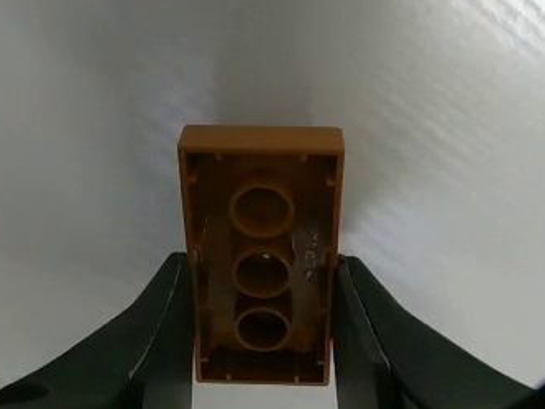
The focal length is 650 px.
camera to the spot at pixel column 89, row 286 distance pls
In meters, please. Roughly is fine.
0.17 m
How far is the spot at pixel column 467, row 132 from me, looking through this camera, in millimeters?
143 mm
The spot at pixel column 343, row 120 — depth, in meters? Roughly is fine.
0.14 m
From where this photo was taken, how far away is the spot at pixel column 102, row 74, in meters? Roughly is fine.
0.14 m
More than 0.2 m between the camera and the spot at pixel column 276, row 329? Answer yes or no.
No
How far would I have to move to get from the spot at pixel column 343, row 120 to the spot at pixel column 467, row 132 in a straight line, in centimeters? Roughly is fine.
3 cm
